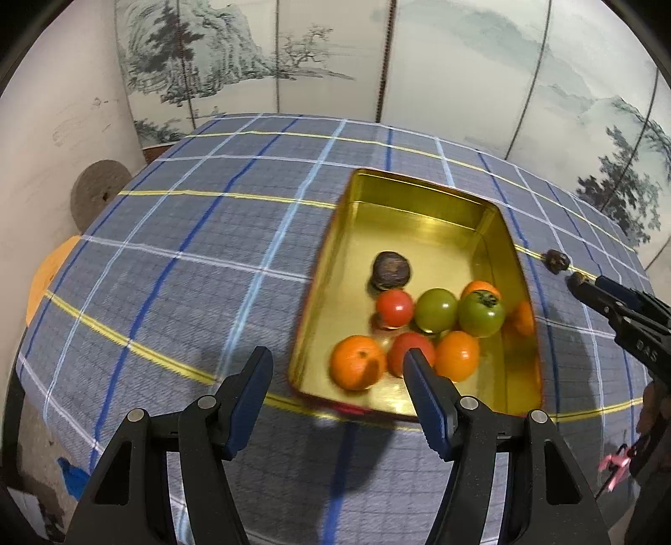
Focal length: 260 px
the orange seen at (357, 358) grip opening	37 mm.
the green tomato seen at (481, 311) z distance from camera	158 mm.
